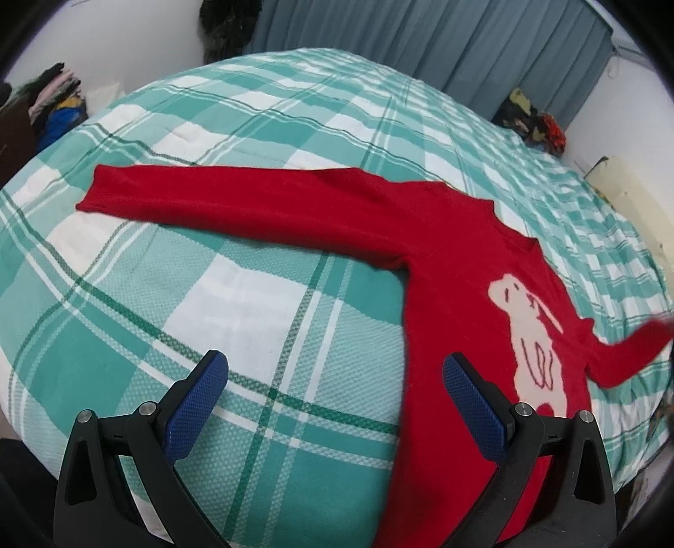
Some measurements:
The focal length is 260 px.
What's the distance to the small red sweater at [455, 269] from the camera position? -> ~9.0 inches
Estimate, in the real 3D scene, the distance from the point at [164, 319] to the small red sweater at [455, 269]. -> ~9.5 inches
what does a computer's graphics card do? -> it processes and renders the images that get shown on the screen.
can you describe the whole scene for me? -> a red long-sleeved sweater with a pale animal design is spread out on a bed with a plaid cover. there are grey-blue curtains at the back and some piles of clothes around the room. two gripper fingers with blue pads show at the bottom of the view.
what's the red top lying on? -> it's lying on a bed with a green and white plaid cover.
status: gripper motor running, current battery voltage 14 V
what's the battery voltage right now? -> 14 V
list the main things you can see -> red sweater, bed, plaid cover, curtains, piles of clothes, gripper fingers
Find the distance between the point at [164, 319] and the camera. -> ~5.3 inches
